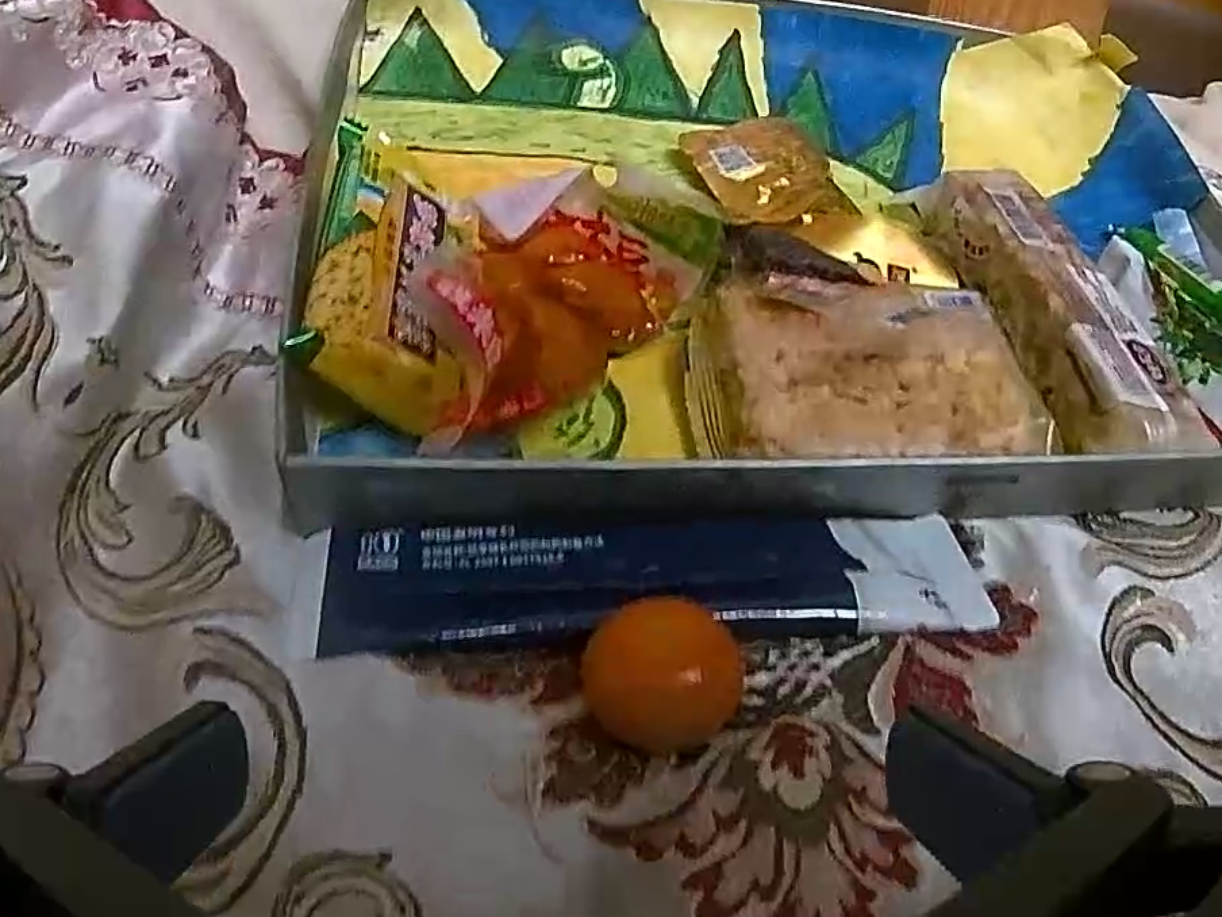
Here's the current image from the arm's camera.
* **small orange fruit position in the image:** (664, 674)
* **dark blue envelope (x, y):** (563, 578)
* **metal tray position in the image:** (802, 487)
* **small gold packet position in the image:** (764, 165)
